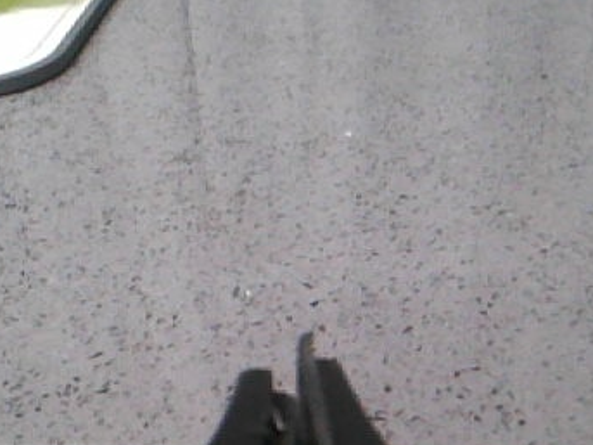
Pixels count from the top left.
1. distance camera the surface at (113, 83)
0.386 m
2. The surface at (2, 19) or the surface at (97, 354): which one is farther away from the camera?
the surface at (2, 19)
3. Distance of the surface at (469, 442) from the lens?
0.202 m
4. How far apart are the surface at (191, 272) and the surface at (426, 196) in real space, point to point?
0.088 m
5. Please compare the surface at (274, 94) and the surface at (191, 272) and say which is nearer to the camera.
the surface at (191, 272)
